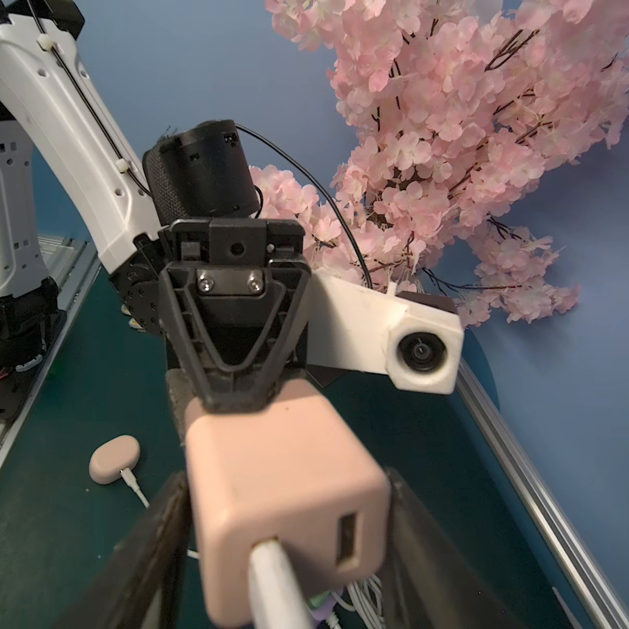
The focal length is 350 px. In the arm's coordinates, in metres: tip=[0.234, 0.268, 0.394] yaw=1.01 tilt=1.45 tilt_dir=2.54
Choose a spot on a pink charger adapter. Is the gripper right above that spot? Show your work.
Pink charger adapter: at (279, 478)
Spot straight below the gripper: (278, 495)
Error right in the image ≈ -0.006 m
Error up in the image ≈ -0.006 m (as if seen from straight overhead; perspective puts the point's pixel above the landing spot)
Image right, in the arm's axes = (cos(yaw), sin(yaw)) = (cos(1.01), sin(1.01)) = (0.532, 0.847)
Image up, in the arm's axes = (-sin(yaw), cos(yaw)) = (-0.847, 0.532)
Move = error right · image right + error up · image up = -0.006 · (0.532, 0.847) + (-0.006) · (-0.847, 0.532) = (0.002, -0.008) m
Target = tip + move = (0.234, 0.268) + (0.002, -0.008) = (0.236, 0.260) m
Length of the move = √(0.002² + (-0.008)²) = 0.008 m
Lined up (within 0.02 m)? 0.008 < 0.02, so yes
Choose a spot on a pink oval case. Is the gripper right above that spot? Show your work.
Pink oval case: at (115, 460)
Spot straight below the gripper: (278, 495)
Error right in the image ≈ -0.109 m
Error up in the image ≈ 0.211 m
Image right, in the arm's axes = (cos(yaw), sin(yaw)) = (cos(1.01), sin(1.01)) = (0.532, 0.847)
Image up, in the arm's axes = (-sin(yaw), cos(yaw)) = (-0.847, 0.532)
Move = error right · image right + error up · image up = -0.109 · (0.532, 0.847) + 0.211 · (-0.847, 0.532) = (-0.237, 0.020) m
Target = tip + move = (0.234, 0.268) + (-0.237, 0.020) = (-0.003, 0.288) m
Length of the move = √((-0.237)² + 0.020²) = 0.238 m
Lined up (within 0.02 m)? 0.238 ≥ 0.02, so no
